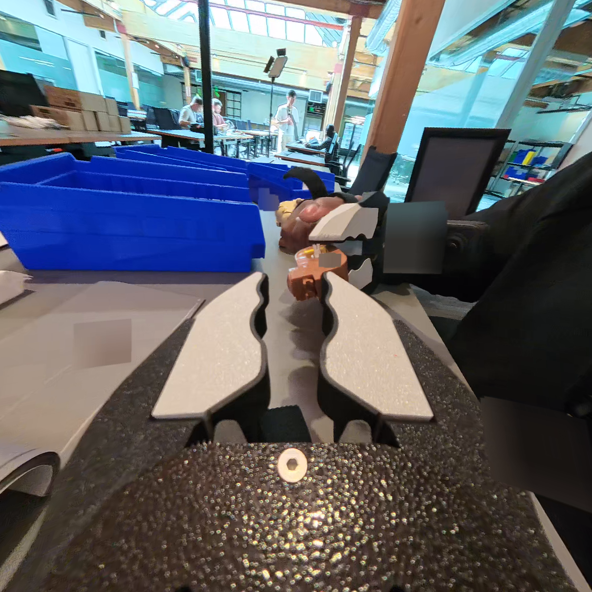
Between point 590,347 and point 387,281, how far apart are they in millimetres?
227

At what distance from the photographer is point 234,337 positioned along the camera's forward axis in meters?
0.084

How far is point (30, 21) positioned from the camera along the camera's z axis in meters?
4.296

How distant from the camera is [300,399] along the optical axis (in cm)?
20.7

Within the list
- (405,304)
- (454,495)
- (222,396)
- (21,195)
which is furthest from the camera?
(405,304)

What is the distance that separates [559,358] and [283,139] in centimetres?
521.6

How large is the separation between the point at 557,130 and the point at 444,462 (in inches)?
250.53

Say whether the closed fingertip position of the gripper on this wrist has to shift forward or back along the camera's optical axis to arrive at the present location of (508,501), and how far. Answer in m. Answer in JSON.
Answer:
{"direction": "back", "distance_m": 0.095}

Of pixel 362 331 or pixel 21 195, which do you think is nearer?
pixel 362 331

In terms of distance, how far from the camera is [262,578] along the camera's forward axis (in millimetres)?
37

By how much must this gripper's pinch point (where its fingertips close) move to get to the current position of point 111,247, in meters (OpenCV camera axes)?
(-0.221, -0.048, 0.155)

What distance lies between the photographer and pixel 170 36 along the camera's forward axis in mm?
4794

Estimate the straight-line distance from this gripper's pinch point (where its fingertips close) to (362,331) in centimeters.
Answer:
6.5

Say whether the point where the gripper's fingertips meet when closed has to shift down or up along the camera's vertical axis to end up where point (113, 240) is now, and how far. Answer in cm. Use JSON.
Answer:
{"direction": "up", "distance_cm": 5.4}

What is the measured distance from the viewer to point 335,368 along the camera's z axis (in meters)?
0.074

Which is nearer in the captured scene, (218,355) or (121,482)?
(121,482)

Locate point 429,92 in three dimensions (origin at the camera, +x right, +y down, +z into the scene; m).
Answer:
(2.230, -3.398, 4.144)

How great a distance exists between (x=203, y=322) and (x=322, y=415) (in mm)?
148

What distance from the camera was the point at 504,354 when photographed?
10.21 inches

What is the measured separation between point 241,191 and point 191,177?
3.59 inches

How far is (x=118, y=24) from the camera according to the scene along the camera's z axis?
4.744m

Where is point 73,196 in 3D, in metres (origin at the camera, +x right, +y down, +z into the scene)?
(-0.228, -0.102, 0.254)

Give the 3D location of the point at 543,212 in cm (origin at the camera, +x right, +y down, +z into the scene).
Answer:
(28.3, -9.5, 28.4)

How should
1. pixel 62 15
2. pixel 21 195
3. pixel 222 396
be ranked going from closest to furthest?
pixel 222 396 < pixel 21 195 < pixel 62 15

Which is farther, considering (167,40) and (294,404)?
(167,40)

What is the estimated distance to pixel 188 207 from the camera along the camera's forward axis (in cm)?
28.7

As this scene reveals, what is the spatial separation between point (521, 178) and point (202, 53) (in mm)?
5471
